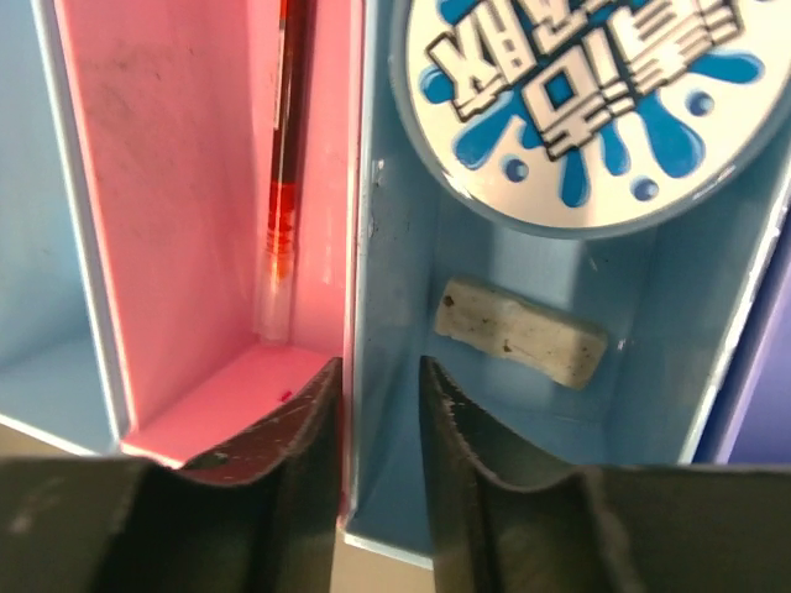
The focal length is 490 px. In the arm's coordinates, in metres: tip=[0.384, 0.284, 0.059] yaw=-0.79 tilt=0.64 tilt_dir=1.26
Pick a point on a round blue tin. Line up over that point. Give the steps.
Round blue tin: at (575, 117)
Going straight down, the gripper lands at: (383, 366)
Gap right in the image ≈ 0.047 m
Gap up in the image ≈ 0.070 m
Image right, in the arm's axes = (cos(yaw), sin(yaw)) = (cos(-0.79), sin(-0.79)) = (0.704, -0.710)
Image up, in the arm's axes = (-sin(yaw), cos(yaw)) = (0.710, 0.704)
Move = gap right × image right + gap up × image up = 0.047 × (0.704, -0.710) + 0.070 × (0.710, 0.704) = (0.083, 0.016) m
Target = tip + move = (0.384, 0.284) + (0.083, 0.016) = (0.467, 0.300) m
Length of the move = √(0.083² + 0.016²) = 0.085 m
Lined up to begin with (within 0.02 m)? 0.085 ≥ 0.02, so no
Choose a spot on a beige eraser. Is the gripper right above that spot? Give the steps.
Beige eraser: at (512, 328)
Going straight down, the gripper lands at: (383, 366)
Gap right in the image ≈ 0.035 m
Gap up in the image ≈ 0.004 m
Image right, in the arm's axes = (cos(yaw), sin(yaw)) = (cos(-0.79), sin(-0.79)) = (0.704, -0.710)
Image up, in the arm's axes = (-sin(yaw), cos(yaw)) = (0.710, 0.704)
Move = gap right × image right + gap up × image up = 0.035 × (0.704, -0.710) + 0.004 × (0.710, 0.704) = (0.027, -0.022) m
Target = tip + move = (0.384, 0.284) + (0.027, -0.022) = (0.411, 0.262) m
Length of the move = √(0.027² + (-0.022)²) = 0.035 m
Lined up (within 0.02 m)? 0.035 ≥ 0.02, so no
